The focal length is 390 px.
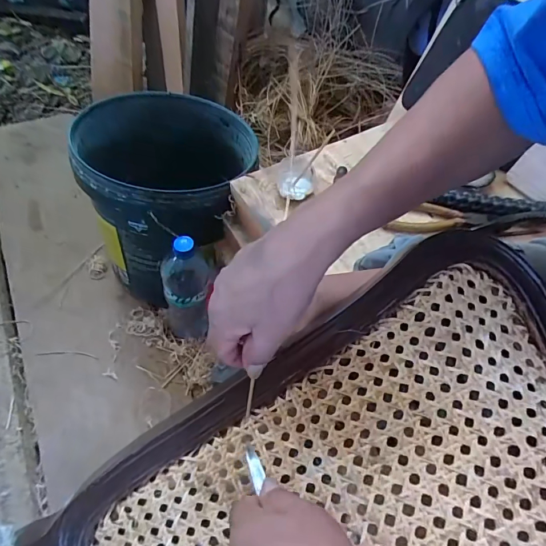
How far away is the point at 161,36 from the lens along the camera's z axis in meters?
1.21

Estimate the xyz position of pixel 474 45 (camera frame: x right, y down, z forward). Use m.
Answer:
(0.145, -0.163, 0.277)

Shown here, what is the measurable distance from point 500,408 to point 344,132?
3.041ft

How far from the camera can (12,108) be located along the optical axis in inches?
59.95

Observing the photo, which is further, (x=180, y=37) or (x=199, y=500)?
(x=180, y=37)

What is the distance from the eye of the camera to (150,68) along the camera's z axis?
1406 mm

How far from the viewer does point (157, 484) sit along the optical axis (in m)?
0.33

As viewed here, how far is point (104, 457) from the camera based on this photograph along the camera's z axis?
673 mm

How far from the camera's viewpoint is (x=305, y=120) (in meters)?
1.03

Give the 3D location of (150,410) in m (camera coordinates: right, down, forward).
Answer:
(-0.219, 0.247, 0.692)

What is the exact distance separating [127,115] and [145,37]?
76.8 cm

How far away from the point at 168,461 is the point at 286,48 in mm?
1257

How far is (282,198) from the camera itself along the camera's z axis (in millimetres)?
558

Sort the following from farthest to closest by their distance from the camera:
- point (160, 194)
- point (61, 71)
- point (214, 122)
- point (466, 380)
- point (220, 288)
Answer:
point (61, 71) > point (214, 122) > point (160, 194) > point (466, 380) > point (220, 288)

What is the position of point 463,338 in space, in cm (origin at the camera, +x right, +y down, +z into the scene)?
(15.5, 5.4, 31.4)

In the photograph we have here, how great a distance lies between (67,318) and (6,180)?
20.21 inches

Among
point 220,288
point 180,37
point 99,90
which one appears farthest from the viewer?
point 99,90

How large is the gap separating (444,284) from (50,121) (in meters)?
1.28

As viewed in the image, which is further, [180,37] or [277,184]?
[180,37]

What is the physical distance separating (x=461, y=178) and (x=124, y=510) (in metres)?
0.38

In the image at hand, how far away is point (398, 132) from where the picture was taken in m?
0.28

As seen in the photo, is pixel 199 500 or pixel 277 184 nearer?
pixel 199 500

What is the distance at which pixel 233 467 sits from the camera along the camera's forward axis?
1.053 ft
